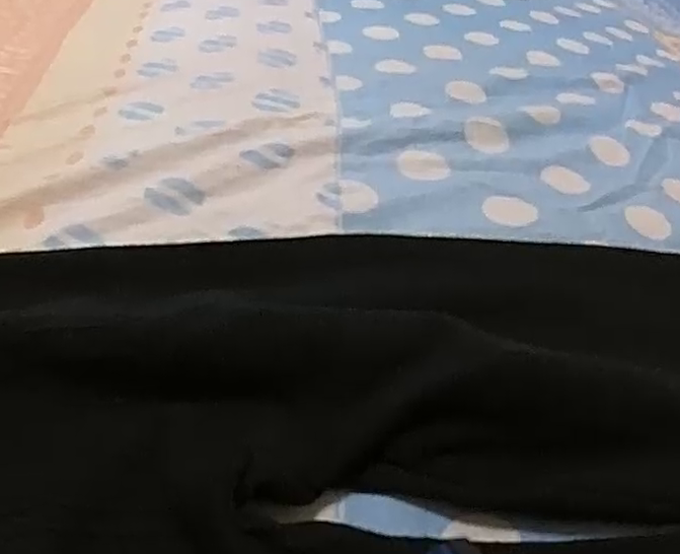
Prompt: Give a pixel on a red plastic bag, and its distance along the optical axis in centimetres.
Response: Red plastic bag not visible

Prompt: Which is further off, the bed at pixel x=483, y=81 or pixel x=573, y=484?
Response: The bed at pixel x=483, y=81

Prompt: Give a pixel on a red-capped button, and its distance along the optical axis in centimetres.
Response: Not in the image

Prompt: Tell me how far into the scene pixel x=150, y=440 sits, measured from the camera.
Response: 19.7cm

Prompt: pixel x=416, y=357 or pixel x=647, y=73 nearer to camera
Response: Pixel x=416, y=357

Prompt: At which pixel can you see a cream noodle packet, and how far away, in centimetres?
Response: Not in the image

